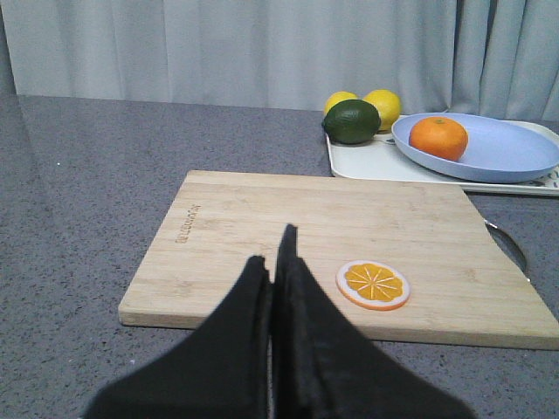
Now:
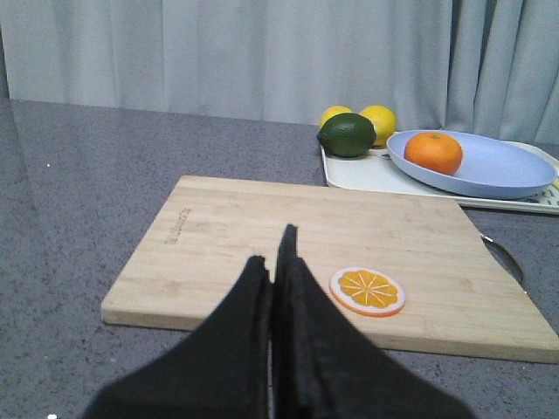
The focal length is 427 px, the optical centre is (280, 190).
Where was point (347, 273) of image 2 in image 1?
[352, 267]
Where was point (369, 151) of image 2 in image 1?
[375, 136]
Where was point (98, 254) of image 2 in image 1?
[112, 255]
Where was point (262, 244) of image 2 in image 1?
[269, 240]
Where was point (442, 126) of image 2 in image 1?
[448, 107]
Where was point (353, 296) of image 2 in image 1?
[359, 290]
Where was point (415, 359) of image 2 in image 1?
[420, 350]
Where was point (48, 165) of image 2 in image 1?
[58, 163]
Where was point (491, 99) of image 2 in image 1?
[497, 78]
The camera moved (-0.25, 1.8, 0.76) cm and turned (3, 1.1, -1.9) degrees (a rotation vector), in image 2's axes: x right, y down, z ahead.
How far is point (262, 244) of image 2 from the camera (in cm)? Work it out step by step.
Match in image 1: (269, 240)
Lens distortion: small
Without the rotation = (269, 240) rotated by (-3, -1.1, 1.9) degrees = (259, 262)
Parallax in y = 262 − 244 = 18 px
Pixels from centre = 262 − 190 = 72 px
Depth = (focal length × move down − pixels from centre × move ahead) ÷ parallax = (427 × 1.8 − 72 × 0.76) ÷ 18 = (768.6 − 54.72) ÷ 18 = 713.88 ÷ 18 = 39.7 cm
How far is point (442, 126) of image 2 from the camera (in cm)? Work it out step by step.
Match in image 1: (448, 107)
Lens distortion: small
Without the rotation = (448, 107) rotated by (-3, -1.1, 1.9) degrees = (439, 136)
Parallax in y = 136 − 126 = 10 px
Pixels from centre = 136 − 190 = -54 px
Depth = (focal length × move down − pixels from centre × move ahead) ÷ parallax = (427 × 1.8 − (-54) × 0.76) ÷ 10 = (768.6 − (-41.04)) ÷ 10 = 809.64 ÷ 10 = 81.0 cm
